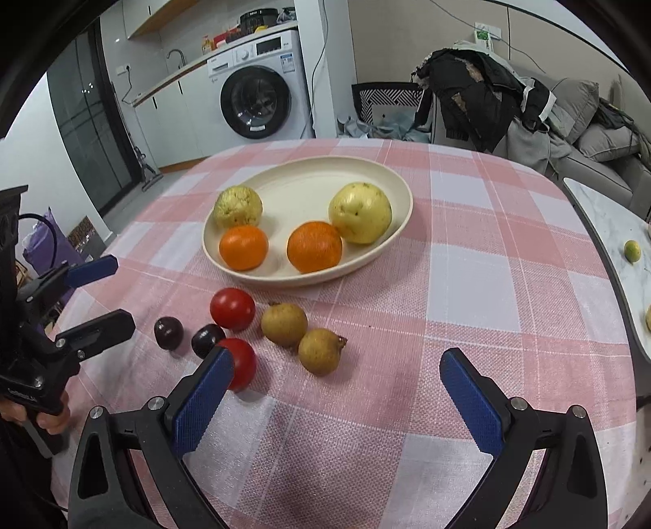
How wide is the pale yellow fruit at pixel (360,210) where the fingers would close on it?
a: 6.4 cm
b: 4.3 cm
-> b
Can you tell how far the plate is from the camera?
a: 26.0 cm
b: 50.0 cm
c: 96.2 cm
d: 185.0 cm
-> a
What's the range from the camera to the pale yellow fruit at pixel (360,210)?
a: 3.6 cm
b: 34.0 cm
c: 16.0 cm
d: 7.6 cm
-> c
